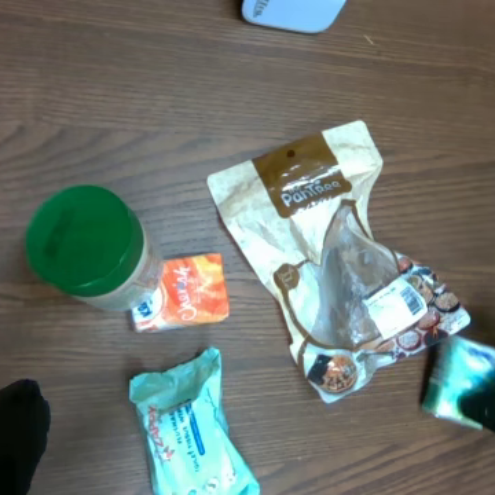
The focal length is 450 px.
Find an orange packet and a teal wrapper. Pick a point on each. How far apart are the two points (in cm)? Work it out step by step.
Orange packet: pixel (187, 303), depth ≈ 34.2 cm
Teal wrapper: pixel (197, 462), depth ≈ 33.2 cm
Gap across the image ≈ 11.9 cm
Depth gap = 34.2 - 33.2 = 1.0 cm
Total distance = sqrt(gap across the image^2 + depth gap^2) = sqrt(11.9^2 + 1.0^2) = 11.9 cm
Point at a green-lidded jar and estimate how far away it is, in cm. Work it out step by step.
Location: (92, 255)
Opposite edges: (70, 293), (123, 204)
Size in the image = sqrt((123 - 70)^2 + (293 - 204)^2) = 104 px
Real size ≈ 6.2 cm
Depth = focal length * real size / size in the image = 450 * 6.2 / 104 = 26.8 cm
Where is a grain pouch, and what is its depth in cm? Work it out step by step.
Location: (370, 308)
Opposite edges: (280, 149), (394, 361)
Size in the image = sqrt((394 - 280)^2 + (361 - 149)^2) = 241 px
Real size ≈ 21.1 cm
Depth = focal length * real size / size in the image = 450 * 21.1 / 241 = 39.4 cm
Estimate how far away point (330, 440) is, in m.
0.40
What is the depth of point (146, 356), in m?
0.35
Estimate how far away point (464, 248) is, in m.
0.46
